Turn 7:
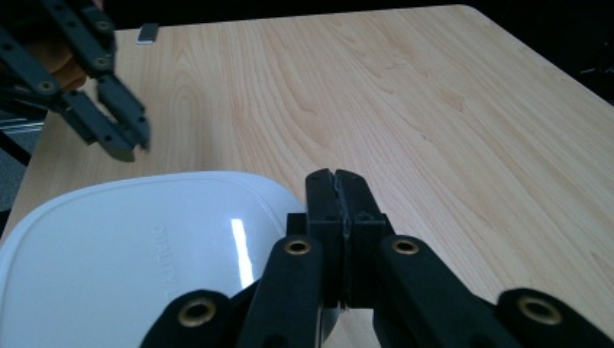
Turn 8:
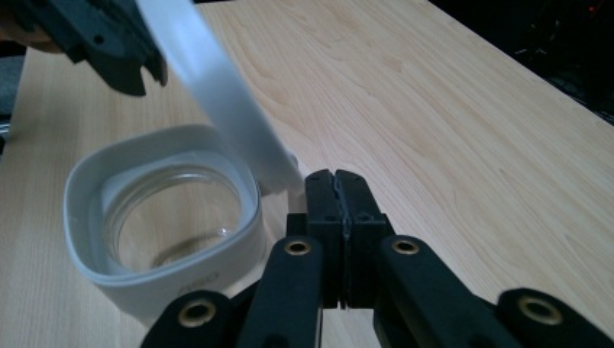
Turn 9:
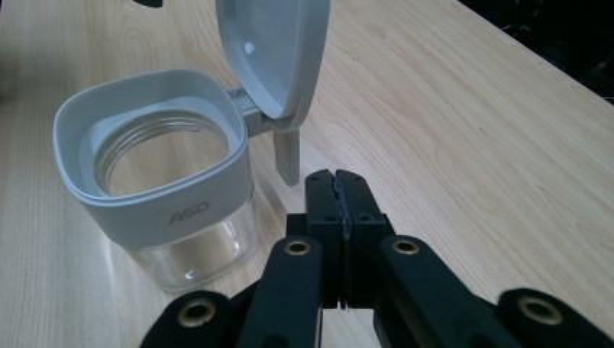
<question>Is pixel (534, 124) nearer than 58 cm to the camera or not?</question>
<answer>Yes</answer>
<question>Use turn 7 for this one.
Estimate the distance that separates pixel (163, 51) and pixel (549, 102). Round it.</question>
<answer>~46 cm</answer>
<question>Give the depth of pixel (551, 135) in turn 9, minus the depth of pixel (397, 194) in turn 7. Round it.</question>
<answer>5 cm</answer>
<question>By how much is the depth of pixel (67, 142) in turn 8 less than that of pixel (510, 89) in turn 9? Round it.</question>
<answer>8 cm</answer>
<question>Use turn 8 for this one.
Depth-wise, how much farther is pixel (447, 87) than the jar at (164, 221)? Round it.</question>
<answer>~15 cm</answer>
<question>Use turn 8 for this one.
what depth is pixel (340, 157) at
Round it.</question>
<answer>~29 cm</answer>
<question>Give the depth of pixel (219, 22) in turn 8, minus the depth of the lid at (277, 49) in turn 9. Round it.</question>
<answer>31 cm</answer>
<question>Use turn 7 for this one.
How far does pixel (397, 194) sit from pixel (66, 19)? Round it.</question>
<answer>~24 cm</answer>
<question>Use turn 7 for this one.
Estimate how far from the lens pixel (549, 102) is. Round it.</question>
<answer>~36 cm</answer>
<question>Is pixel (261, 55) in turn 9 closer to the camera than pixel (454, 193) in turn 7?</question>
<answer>Yes</answer>
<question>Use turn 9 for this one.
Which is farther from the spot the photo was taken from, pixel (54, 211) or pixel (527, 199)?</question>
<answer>Pixel (527, 199)</answer>
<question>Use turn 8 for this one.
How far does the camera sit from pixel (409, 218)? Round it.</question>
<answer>~26 cm</answer>
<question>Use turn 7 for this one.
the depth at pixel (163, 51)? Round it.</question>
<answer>~39 cm</answer>
